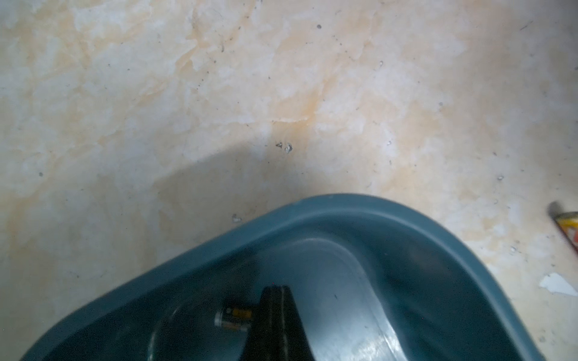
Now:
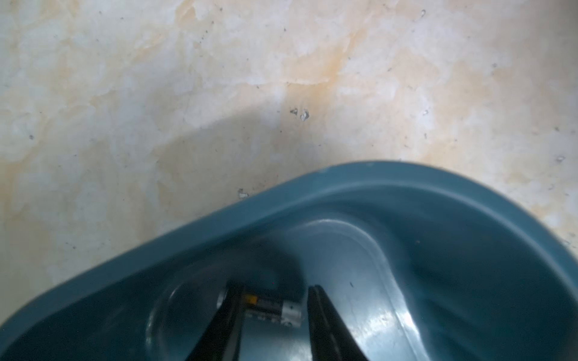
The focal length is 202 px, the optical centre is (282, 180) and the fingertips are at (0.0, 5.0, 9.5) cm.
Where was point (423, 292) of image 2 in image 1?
[396, 299]
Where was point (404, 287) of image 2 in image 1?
[380, 296]
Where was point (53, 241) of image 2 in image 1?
[58, 271]
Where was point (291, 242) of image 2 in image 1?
[279, 260]
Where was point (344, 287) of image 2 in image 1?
[329, 299]
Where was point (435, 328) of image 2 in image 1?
[409, 331]
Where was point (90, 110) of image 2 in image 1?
[97, 149]
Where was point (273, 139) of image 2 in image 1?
[262, 169]
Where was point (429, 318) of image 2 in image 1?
[403, 323]
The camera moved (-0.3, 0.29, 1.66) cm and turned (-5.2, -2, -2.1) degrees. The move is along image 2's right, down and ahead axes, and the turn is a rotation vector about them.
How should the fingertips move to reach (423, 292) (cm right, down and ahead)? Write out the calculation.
Match in image 1: (396, 299)
Lens distortion: small
With the camera's turn undone = (396, 299) rotated by (5.2, 2, 2.1) degrees = (396, 282)
Disparity in x = 396 - 423 = -27 px
Pixels from centre = 396 - 282 = 114 px
Depth = (focal length * move right - pixels from centre * move ahead) / disparity = (202 * (-0.3) - 114 * 1.66) / (-27) = (-60.6 - 189.24) / (-27) = -249.84 / (-27) = 9.3 cm
Right of the camera ~ 6.5 cm
Down from the camera ~ 4.8 cm
Offset = (right, down, depth) - fingertips = (6.5, 4.8, 9.3) - (0.0, 5.0, 9.5) = (6.5, -0.2, -0.2) cm
Is that point where the fingertips would close? no
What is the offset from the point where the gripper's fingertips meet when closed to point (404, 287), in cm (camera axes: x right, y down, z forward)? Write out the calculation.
Match in image 1: (380, 296)
Lens distortion: small
With the camera's turn undone = (380, 296) rotated by (5.2, 2, 2.1) degrees = (380, 278)
Disparity in x = 380 - 404 = -24 px
Pixels from centre = 380 - 282 = 98 px
Depth = (focal length * move right - pixels from centre * move ahead) / disparity = (202 * (-0.3) - 98 * 1.66) / (-24) = (-60.6 - 162.68) / (-24) = -223.28 / (-24) = 9.3 cm
Right of the camera ~ 5.7 cm
Down from the camera ~ 4.6 cm
Offset = (right, down, depth) - fingertips = (5.7, 4.6, 9.3) - (0.0, 5.0, 9.5) = (5.7, -0.4, -0.2) cm
Is that point where the fingertips would close? no
